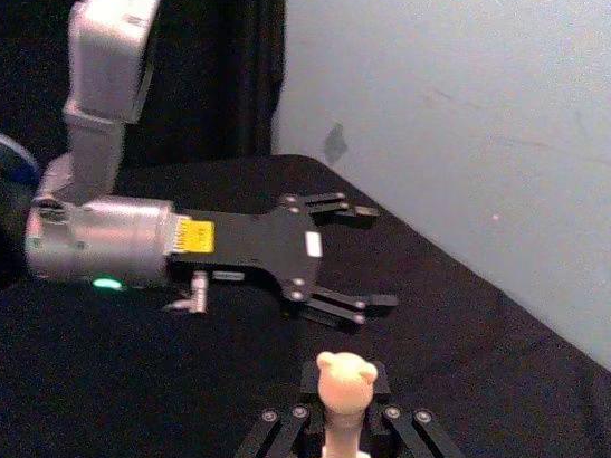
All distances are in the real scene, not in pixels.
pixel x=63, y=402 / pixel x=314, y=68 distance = 0.636 m
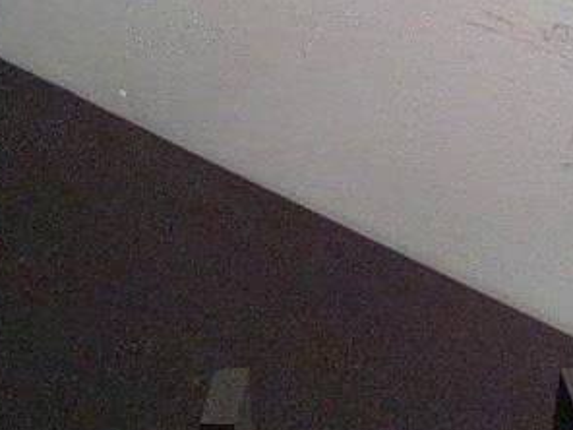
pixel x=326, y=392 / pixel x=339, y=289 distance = 0.070 m
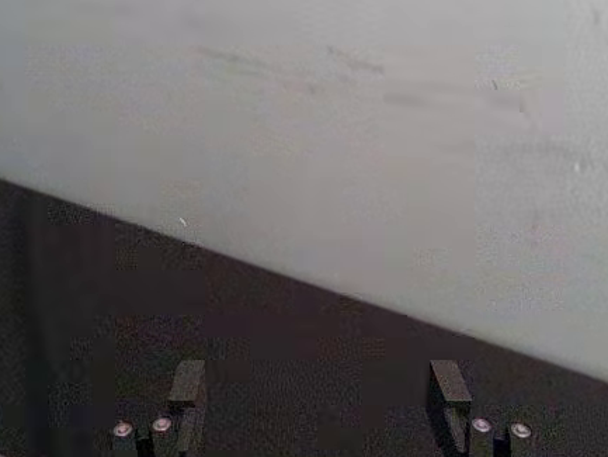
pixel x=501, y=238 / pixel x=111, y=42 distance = 0.312 m
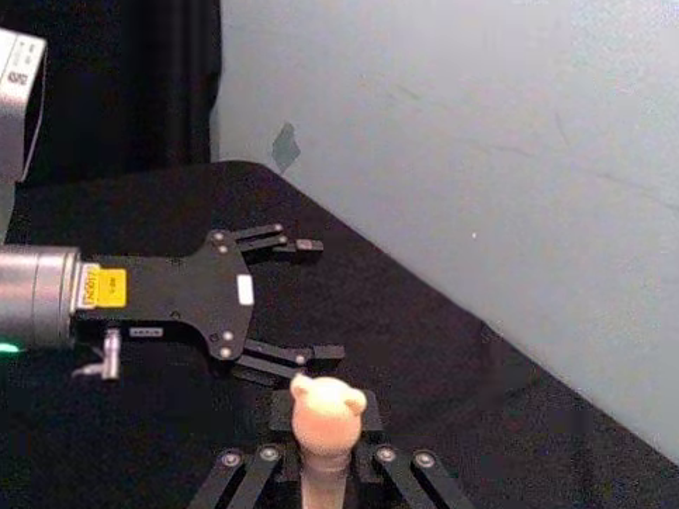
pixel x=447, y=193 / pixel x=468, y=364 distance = 0.168 m
